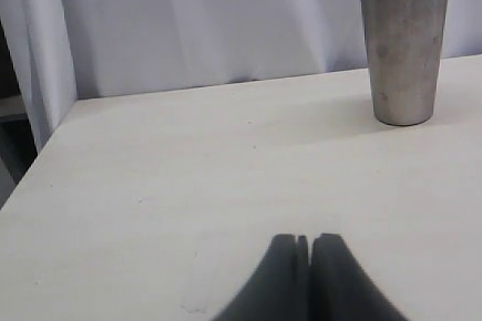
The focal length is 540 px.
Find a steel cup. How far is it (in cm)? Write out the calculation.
Location: (403, 41)
Opposite edges: (365, 43), (442, 43)
Size in the image = 442 − 365 = 77 px
Physical size ≈ 7.2 cm
Depth = focal length × physical size / size in the image = 540 × 7.2 / 77 = 50.5 cm
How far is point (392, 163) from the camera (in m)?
0.494
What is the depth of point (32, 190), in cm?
51.9
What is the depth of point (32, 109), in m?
0.646
